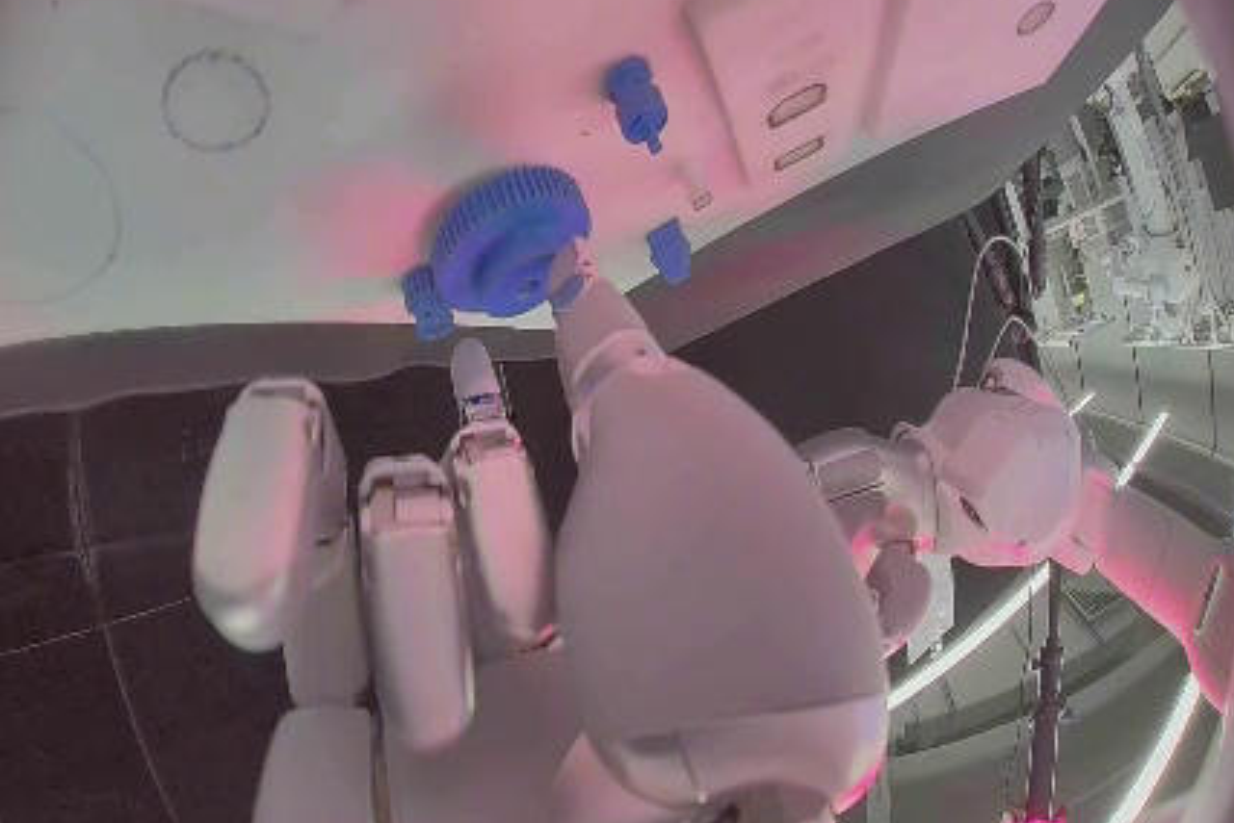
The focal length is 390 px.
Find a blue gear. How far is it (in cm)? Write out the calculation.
Position in the image: (495, 249)
Endpoints: (460, 309), (556, 168)
Apparent span = √((556 - 460)² + (309 - 168)²) = 171 px
Actual span ≈ 5.5 cm
Depth = focal length × actual span / apparent span = 390 × 5.5 / 171 = 12.5 cm
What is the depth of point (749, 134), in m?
0.13
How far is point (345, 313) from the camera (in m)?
0.15
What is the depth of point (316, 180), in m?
0.08
